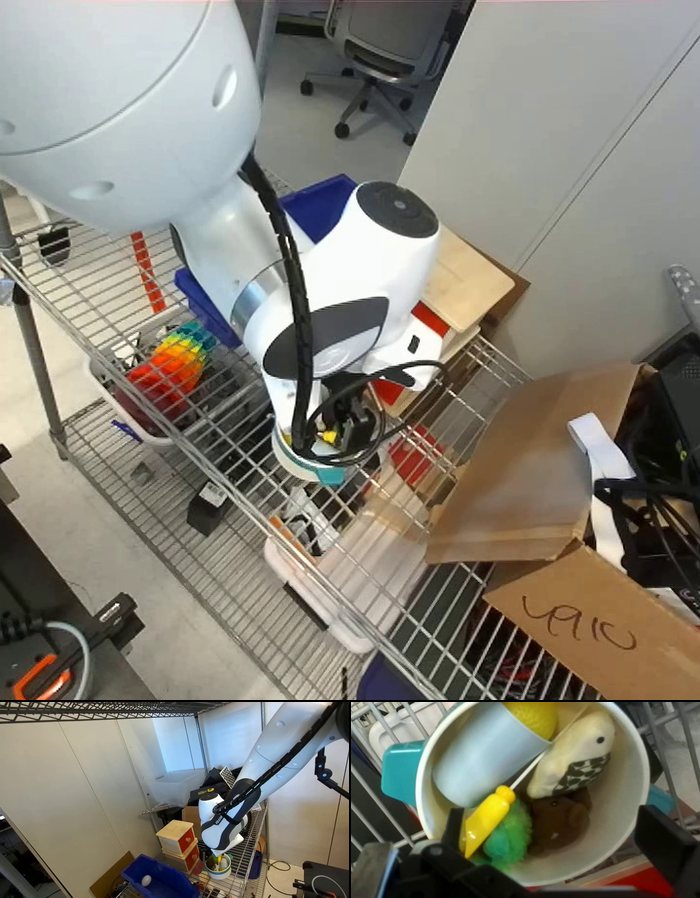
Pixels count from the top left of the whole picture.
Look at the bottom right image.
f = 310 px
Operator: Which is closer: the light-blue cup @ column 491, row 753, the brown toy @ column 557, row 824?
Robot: light-blue cup
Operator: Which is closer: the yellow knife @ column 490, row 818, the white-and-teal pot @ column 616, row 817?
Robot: yellow knife
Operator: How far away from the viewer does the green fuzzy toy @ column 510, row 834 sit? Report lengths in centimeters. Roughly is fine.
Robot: 19
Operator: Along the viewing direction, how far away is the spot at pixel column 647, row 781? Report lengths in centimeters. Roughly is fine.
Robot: 17
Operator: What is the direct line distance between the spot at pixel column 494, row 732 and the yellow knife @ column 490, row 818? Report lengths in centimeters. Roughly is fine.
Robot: 5
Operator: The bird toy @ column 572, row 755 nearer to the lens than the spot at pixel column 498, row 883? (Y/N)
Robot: N
